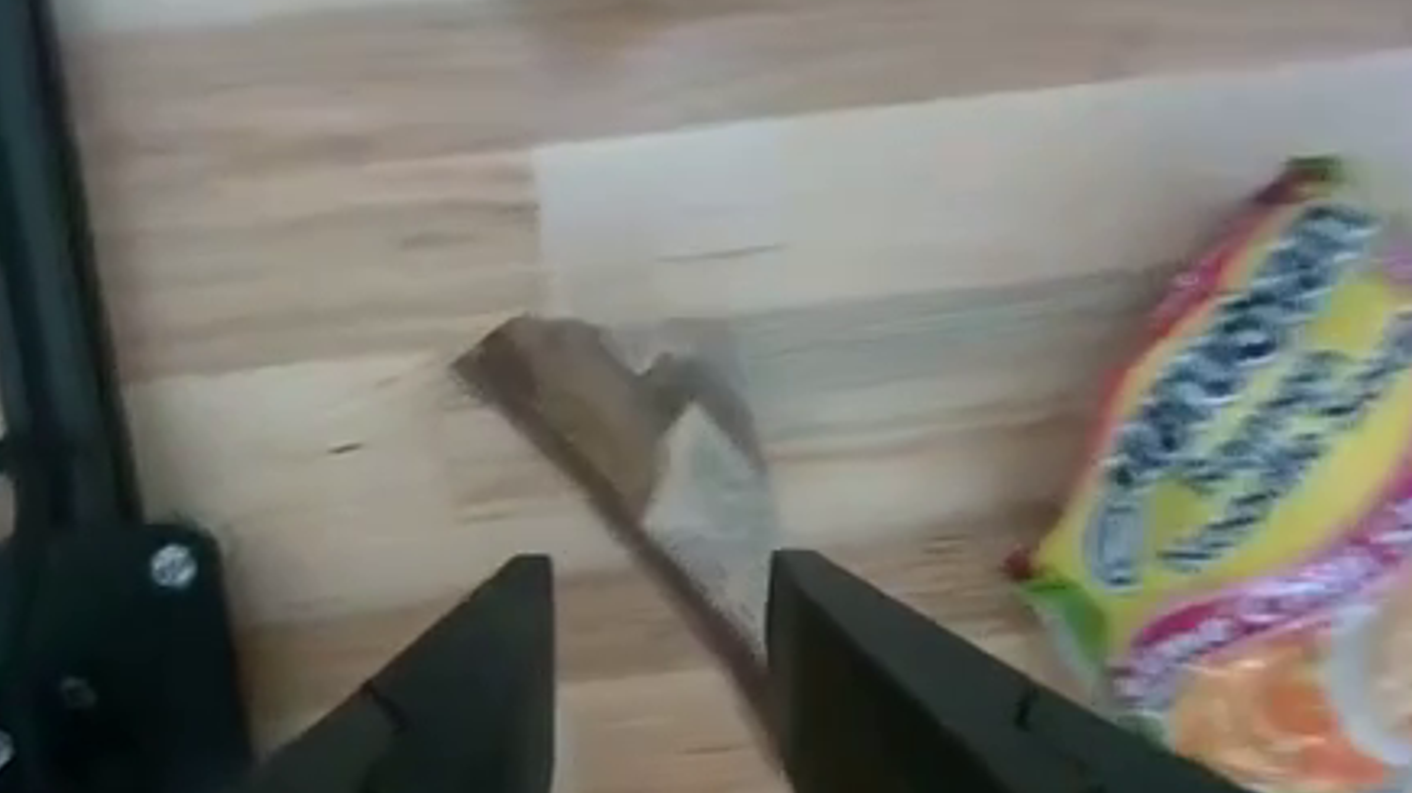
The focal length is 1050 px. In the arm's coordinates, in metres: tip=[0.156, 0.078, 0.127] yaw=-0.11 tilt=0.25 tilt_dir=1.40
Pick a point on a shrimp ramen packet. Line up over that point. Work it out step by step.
Shrimp ramen packet: at (1303, 571)
Spot straight below the gripper: (615, 440)
Error right in the picture ≈ 0.145 m
Error up in the picture ≈ -0.024 m
Picture right, in the arm's axes = (cos(yaw), sin(yaw)) = (cos(-0.11), sin(-0.11)) = (0.994, -0.110)
Picture up, in the arm's axes = (-sin(yaw), cos(yaw)) = (0.110, 0.994)
Move = error right × picture right + error up × picture up = 0.145 × (0.994, -0.110) + (-0.024) × (0.110, 0.994) = (0.141, -0.040) m
Target = tip + move = (0.156, 0.078) + (0.141, -0.040) = (0.297, 0.038) m
Length of the move = √(0.141² + (-0.040)²) = 0.147 m
Lined up before the move (within 0.02 m)? 0.147 ≥ 0.02, so no
